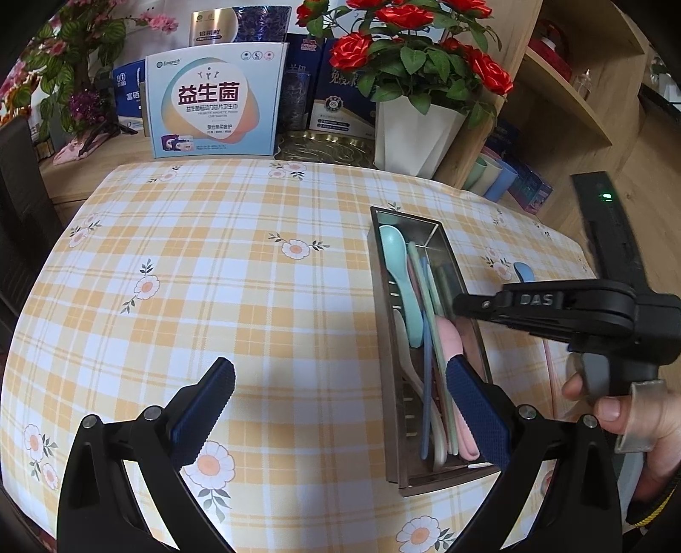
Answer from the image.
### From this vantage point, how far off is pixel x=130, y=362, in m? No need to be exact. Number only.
0.17

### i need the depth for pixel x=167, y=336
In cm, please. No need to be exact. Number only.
19

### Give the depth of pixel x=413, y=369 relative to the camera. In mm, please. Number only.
218

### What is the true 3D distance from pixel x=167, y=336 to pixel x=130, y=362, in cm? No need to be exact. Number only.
5

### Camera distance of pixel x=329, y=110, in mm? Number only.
558

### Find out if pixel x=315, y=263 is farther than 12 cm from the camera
Yes.

